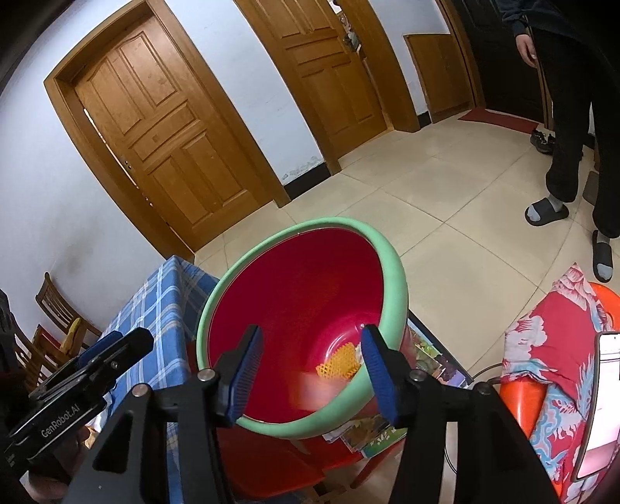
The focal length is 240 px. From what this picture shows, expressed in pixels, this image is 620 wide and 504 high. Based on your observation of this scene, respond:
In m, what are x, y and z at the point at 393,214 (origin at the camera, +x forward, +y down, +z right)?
(1.102, -0.272, 0.410)

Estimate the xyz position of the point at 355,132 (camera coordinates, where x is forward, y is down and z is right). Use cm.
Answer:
(178.9, -118.0, 38.7)

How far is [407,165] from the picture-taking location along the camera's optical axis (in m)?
1.349

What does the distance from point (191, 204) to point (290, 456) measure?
176.2cm

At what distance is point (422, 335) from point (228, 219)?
1.694 meters

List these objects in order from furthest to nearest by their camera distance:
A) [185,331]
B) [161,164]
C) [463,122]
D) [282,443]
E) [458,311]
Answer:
[463,122] > [161,164] > [458,311] > [282,443] > [185,331]

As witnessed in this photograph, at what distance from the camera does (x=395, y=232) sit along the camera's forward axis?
1.015 metres

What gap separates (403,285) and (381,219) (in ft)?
3.336

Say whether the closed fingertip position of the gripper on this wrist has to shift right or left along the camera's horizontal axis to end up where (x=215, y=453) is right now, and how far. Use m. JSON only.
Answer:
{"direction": "left", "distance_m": 0.027}

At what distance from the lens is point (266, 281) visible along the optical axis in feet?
1.115

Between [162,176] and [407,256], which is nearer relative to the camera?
[407,256]

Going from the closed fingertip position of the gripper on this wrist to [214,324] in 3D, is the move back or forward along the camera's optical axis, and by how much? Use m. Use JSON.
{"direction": "forward", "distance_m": 0.158}

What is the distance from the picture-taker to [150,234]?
135.5cm

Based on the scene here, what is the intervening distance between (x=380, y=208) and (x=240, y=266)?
102.0 centimetres

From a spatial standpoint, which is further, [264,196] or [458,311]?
[264,196]

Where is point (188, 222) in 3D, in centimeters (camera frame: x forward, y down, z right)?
(165.9, -36.8, -94.9)

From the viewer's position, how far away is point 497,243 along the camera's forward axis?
72.1 centimetres

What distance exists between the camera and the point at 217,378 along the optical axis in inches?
2.96

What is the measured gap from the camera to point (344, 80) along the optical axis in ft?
4.960

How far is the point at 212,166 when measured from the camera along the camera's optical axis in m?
1.499

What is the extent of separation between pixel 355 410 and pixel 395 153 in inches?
69.98

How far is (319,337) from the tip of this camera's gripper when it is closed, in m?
0.315

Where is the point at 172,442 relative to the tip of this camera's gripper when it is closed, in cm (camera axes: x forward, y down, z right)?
(1.7, 12.1, -12.8)

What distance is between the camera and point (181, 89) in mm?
1084

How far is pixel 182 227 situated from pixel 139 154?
0.692 m

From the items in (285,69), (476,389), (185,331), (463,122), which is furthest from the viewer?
(463,122)

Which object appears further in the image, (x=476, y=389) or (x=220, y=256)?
(x=220, y=256)
